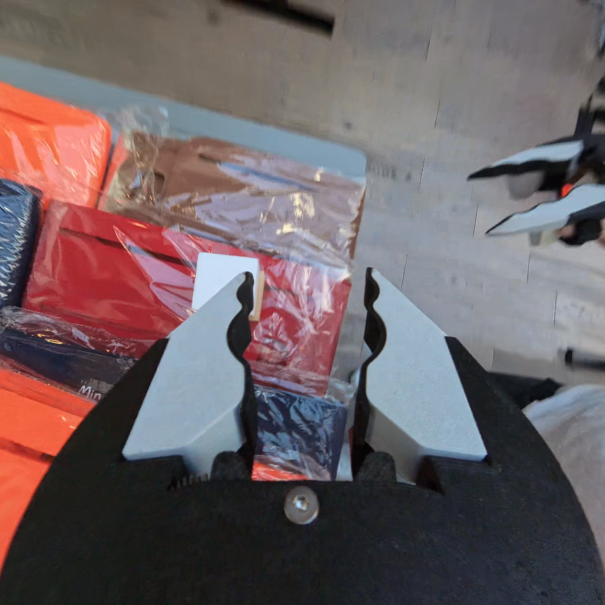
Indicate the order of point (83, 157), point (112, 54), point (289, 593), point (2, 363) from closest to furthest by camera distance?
point (289, 593) → point (2, 363) → point (83, 157) → point (112, 54)

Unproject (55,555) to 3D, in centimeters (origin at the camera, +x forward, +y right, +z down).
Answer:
(5.0, -4.0, 4.1)

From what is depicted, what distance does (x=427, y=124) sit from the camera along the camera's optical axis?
56.47 inches

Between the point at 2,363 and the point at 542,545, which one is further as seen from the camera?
the point at 2,363

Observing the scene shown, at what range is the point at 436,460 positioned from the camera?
6.0cm

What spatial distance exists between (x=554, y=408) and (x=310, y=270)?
349mm

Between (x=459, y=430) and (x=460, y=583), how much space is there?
29 millimetres

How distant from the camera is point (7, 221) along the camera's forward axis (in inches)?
12.99

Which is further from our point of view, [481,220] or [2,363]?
[481,220]

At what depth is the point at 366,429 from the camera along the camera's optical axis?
0.074 meters

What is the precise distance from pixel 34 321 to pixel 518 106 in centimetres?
209.7

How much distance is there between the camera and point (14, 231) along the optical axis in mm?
334

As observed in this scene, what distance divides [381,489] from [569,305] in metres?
1.829

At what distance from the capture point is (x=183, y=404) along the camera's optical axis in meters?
0.073

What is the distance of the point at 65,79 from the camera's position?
544mm

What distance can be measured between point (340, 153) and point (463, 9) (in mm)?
1774

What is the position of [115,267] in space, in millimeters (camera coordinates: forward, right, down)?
(329, -203, -38)

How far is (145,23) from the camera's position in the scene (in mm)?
1400

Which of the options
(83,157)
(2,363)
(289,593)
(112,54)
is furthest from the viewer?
(112,54)

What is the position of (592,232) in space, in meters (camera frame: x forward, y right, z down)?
(0.276, 0.283, -0.068)

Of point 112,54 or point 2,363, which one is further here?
point 112,54

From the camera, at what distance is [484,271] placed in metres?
1.364

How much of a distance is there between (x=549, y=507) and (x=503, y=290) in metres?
1.593
